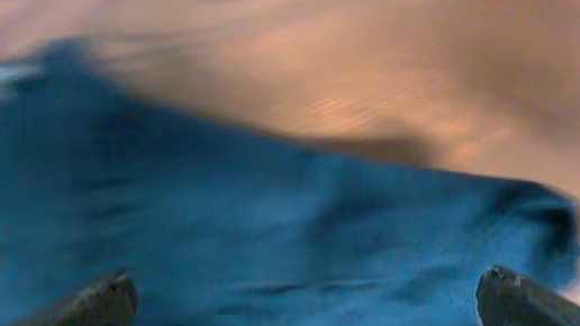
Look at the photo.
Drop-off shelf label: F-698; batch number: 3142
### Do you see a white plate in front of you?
No, there is no white plate in view.

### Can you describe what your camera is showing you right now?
A piece of blue fabric with soft folds fills much of the view, lying over a brownish surface. The picture is quite blurry, and dark gripper tips poke in at the two bottom corners.

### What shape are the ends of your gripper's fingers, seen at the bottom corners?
Narrow, tapering tips

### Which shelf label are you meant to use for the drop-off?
F-698

### Along the viewing direction, how far away is the point at [414, 29] in inches?
Around 14 inches

### Need depth of the navy cloth @ [239, 248] from the camera. Use inches.
Around 11 inches

